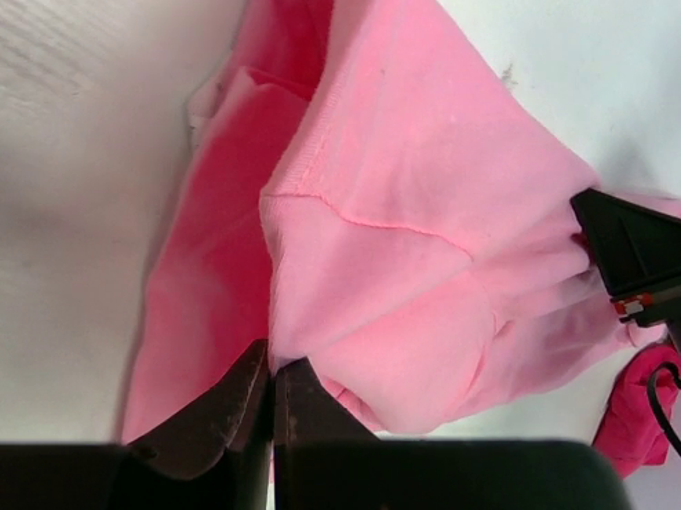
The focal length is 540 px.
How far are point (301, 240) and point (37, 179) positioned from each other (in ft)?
0.286

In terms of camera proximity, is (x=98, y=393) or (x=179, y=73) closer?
(x=179, y=73)

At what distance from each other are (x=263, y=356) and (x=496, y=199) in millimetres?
213

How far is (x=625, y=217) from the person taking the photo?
353mm

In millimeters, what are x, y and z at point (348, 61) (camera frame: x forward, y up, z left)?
(181, 63, -2)

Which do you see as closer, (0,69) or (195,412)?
(195,412)

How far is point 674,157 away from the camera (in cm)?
49.0

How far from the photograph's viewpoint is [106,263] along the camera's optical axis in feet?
0.617

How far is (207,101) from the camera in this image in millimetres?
190

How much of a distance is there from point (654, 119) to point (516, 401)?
25.0 cm

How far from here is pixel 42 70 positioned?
0.154 metres

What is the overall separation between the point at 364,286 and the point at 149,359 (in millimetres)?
92

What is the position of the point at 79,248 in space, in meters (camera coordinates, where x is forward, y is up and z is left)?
(0.180, 0.002, 0.090)

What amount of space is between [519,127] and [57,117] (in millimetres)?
231

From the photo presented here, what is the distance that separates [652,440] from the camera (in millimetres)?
650

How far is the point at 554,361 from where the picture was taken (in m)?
0.441

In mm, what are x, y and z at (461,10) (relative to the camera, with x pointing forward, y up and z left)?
(257, 112, -55)

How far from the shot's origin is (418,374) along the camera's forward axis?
301 mm

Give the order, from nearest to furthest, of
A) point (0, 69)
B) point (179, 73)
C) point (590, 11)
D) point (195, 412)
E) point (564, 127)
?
point (195, 412) → point (0, 69) → point (179, 73) → point (590, 11) → point (564, 127)

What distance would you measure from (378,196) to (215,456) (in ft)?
0.598

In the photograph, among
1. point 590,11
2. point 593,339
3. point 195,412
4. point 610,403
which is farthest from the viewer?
point 610,403

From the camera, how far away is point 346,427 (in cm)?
8.4
